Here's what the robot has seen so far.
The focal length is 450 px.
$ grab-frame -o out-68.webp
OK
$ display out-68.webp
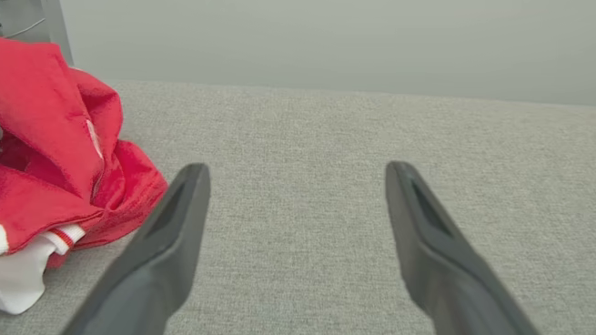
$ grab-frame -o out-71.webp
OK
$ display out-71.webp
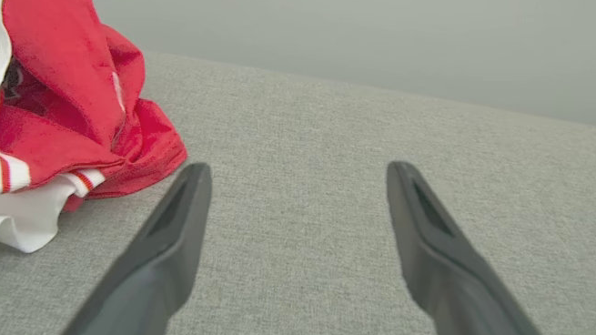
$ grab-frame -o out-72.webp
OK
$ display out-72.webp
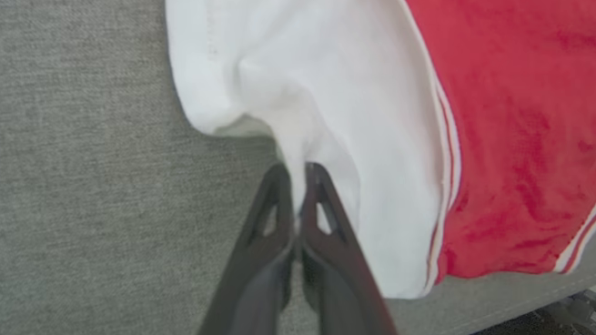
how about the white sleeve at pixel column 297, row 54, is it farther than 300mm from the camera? no
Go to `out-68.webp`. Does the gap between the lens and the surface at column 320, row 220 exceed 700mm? no
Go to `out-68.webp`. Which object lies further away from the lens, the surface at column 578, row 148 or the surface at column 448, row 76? the surface at column 448, row 76
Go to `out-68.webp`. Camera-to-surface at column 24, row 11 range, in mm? 1553mm
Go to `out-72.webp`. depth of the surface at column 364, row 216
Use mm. 157mm
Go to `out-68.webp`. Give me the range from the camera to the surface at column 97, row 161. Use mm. 264mm
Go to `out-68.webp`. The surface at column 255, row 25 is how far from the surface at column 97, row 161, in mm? 442mm
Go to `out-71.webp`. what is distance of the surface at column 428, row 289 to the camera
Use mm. 82mm
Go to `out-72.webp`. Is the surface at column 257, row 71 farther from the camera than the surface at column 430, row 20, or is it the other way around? the surface at column 430, row 20
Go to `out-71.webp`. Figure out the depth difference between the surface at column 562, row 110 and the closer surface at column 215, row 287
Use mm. 500mm
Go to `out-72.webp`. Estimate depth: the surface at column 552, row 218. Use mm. 201mm
